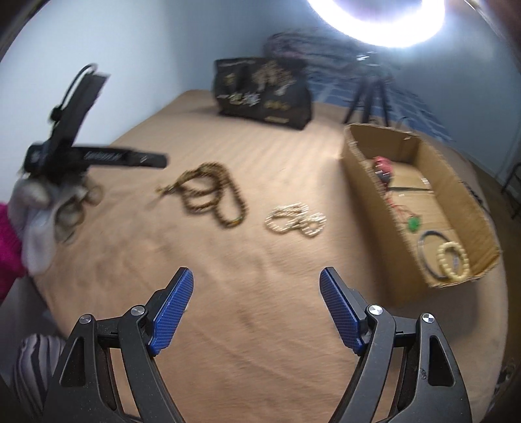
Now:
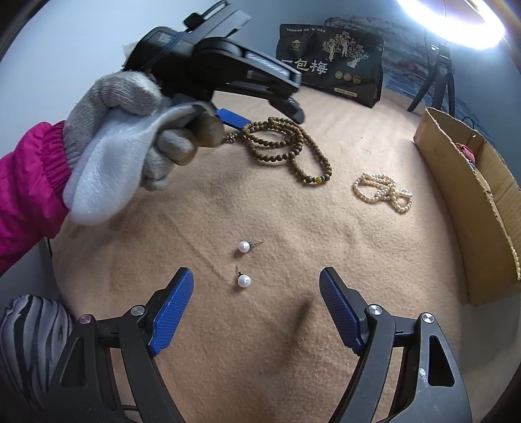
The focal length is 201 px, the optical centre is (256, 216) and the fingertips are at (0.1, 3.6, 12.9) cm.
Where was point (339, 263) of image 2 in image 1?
[252, 287]
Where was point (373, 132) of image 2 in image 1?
[296, 159]
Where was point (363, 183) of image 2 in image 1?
[275, 216]
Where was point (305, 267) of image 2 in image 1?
[225, 293]
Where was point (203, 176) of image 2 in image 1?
[150, 227]
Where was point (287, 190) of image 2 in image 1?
[211, 233]
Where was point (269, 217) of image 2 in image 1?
[198, 257]
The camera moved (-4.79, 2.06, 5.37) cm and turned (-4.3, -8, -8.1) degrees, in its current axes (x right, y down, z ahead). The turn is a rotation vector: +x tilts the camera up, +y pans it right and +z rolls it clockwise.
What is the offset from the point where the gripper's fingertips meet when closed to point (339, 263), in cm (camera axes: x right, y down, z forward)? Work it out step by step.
In image 1: (252, 287)
Lens distortion: too large to triangulate
Depth ≈ 13.2 cm
Right of the camera ≈ 5.9 cm
Down from the camera ≈ 3.4 cm
From the fingertips = (right, down, depth) − fingertips = (5.9, 3.4, 13.2) − (0.1, 3.6, 12.9) = (5.8, -0.2, 0.3) cm
Is that point where the fingertips would close? no
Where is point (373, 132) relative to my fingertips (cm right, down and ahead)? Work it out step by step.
In image 1: (296, 159)
Lens distortion: too large to triangulate
Depth ≈ 23.2 cm
Right of the camera ≈ 16.6 cm
Down from the camera ≈ -11.9 cm
From the fingertips = (right, down, depth) − fingertips = (16.6, -11.9, 23.2) − (0.1, 3.6, 12.9) = (16.5, -15.5, 10.3) cm
Is that point where the fingertips would close? no
